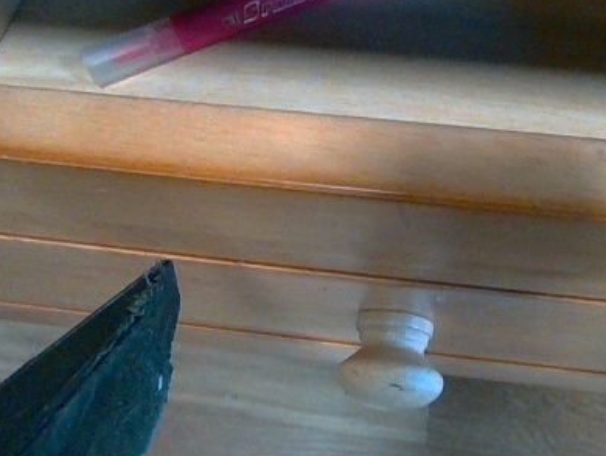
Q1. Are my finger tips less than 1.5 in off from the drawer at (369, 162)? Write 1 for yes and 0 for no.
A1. 1

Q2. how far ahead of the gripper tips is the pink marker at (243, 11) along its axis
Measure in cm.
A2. 14.8 cm.

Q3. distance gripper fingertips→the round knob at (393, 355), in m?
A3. 0.036 m.

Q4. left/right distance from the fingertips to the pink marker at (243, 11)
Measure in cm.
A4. Left by 5.6 cm.

